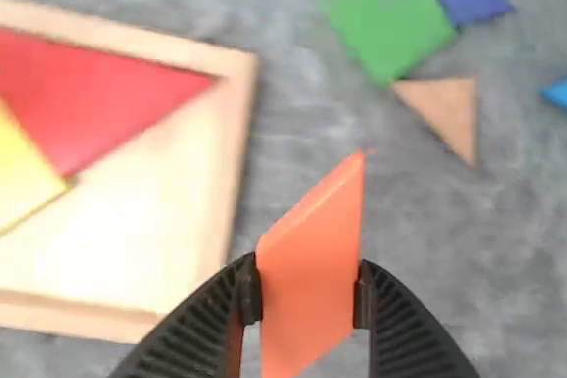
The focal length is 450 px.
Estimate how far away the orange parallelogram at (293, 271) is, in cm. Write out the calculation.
True span ≈ 2.8 cm
Endpoints: (257, 269), (357, 275)
Span in pixels = √((357 − 257)² + (275 − 269)²) = 100 px
Depth = focal length × true span / span in pixels = 450 × 2.8 / 100 = 12.6 cm
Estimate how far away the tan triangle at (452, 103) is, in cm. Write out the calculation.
True span ≈ 2.7 cm
Endpoints: (430, 126), (475, 80)
Span in pixels = √((475 − 430)² + (126 − 80)²) = 64 px
Depth = focal length × true span / span in pixels = 450 × 2.7 / 64 = 19.0 cm
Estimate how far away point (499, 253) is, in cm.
20.1
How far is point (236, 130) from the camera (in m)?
0.174
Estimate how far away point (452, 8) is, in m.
0.177
